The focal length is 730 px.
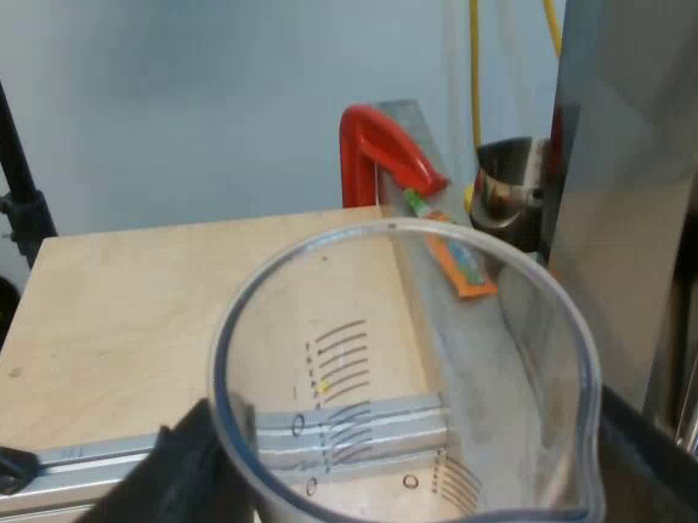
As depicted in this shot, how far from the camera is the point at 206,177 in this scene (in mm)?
1148

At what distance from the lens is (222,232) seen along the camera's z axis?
609 millimetres

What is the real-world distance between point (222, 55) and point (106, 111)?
7.35 inches

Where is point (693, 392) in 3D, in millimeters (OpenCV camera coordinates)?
(134, 51, 282)

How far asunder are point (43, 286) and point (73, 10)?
21.99 inches

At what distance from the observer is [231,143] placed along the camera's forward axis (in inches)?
43.91

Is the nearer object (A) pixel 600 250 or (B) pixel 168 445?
(B) pixel 168 445

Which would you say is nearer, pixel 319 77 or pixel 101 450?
pixel 101 450

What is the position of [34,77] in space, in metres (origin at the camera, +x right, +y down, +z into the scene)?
(-0.425, -0.249, 1.030)

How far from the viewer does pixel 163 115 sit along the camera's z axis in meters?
1.080

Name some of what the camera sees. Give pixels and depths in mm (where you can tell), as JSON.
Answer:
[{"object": "metal jug", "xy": [508, 186], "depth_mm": 489}, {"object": "orange strip", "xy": [464, 265]}, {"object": "espresso machine", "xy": [618, 234], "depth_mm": 305}, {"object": "measuring glass", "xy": [386, 345]}, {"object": "aluminium rail", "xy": [84, 462], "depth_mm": 392}, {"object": "wooden worktop", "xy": [131, 294], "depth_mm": 551}]

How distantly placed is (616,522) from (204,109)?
3.414 ft

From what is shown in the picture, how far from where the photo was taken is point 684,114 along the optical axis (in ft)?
0.809

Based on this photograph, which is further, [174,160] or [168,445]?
[174,160]

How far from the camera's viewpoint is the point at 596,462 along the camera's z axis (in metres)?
0.106

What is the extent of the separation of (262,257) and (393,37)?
57.2cm

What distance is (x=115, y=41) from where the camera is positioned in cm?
101.3

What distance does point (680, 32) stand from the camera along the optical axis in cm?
24.5
